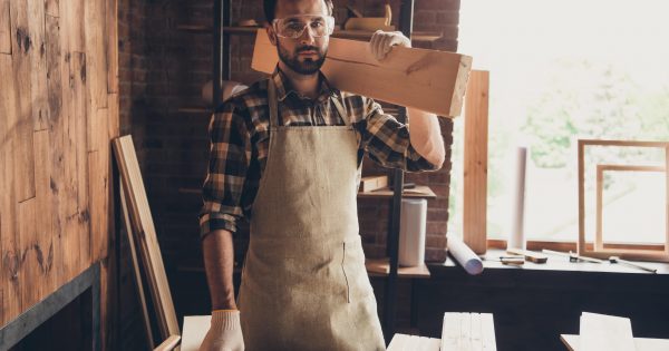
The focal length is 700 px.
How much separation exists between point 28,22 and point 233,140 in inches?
36.5

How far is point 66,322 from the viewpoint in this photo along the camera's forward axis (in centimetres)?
295

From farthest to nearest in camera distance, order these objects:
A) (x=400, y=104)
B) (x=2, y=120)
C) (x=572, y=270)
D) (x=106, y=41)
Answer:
(x=572, y=270), (x=106, y=41), (x=2, y=120), (x=400, y=104)

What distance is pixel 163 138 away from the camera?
3844 millimetres

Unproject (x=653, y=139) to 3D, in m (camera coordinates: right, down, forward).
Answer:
(1.82, -0.20, 4.00)

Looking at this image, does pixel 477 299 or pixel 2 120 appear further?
pixel 477 299

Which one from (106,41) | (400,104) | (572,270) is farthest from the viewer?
(572,270)

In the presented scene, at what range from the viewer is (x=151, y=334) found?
130 inches

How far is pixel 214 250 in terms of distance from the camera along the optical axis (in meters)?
1.83

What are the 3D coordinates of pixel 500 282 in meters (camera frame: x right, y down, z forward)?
(0.90, 0.58, 3.83)

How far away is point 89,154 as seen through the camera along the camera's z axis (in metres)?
2.94

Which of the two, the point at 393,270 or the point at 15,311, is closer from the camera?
the point at 15,311

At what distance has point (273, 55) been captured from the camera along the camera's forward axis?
7.46ft

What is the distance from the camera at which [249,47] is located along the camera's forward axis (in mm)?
3779

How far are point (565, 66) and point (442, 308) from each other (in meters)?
1.57

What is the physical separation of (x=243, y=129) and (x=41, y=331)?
158cm

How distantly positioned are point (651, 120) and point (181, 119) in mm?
2699

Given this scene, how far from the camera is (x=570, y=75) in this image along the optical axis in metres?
4.09

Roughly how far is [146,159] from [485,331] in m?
2.49

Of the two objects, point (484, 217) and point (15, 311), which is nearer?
point (15, 311)

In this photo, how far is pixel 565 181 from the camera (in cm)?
417

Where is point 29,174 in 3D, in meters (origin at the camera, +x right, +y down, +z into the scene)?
(-1.01, 0.00, 2.32)

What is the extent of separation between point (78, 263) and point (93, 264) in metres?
0.18
